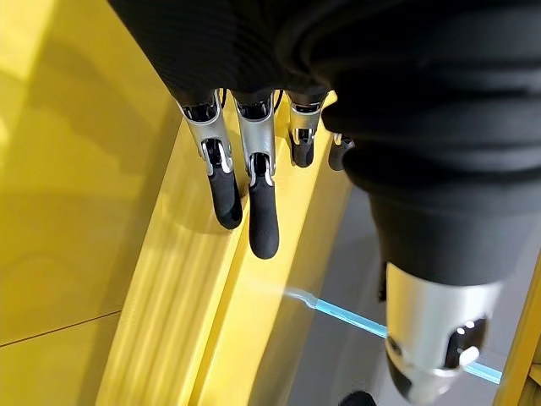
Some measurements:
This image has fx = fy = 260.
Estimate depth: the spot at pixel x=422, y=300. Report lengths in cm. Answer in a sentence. The distance from the camera to the spot at pixel x=422, y=300 is 6.6cm.
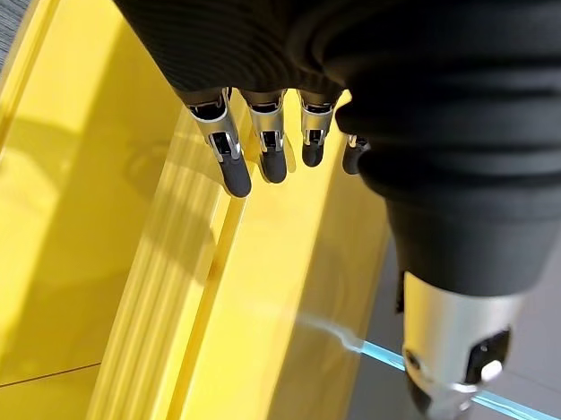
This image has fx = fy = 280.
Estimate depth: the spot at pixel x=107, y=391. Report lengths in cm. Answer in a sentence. The distance from the camera to the spot at pixel x=107, y=391 is 17.1cm.
